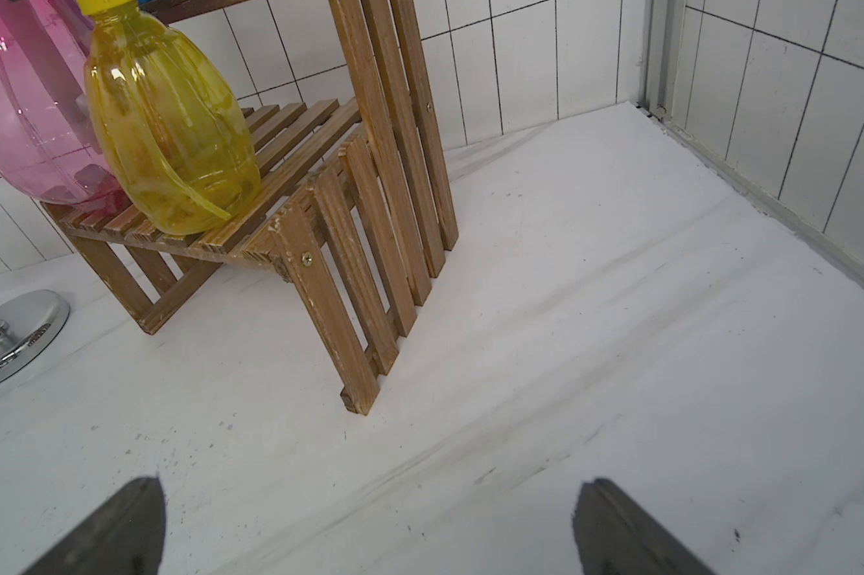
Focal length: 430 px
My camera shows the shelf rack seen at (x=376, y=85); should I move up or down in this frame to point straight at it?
Direction: up.
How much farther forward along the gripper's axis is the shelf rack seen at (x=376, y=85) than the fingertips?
It's 10.0in.
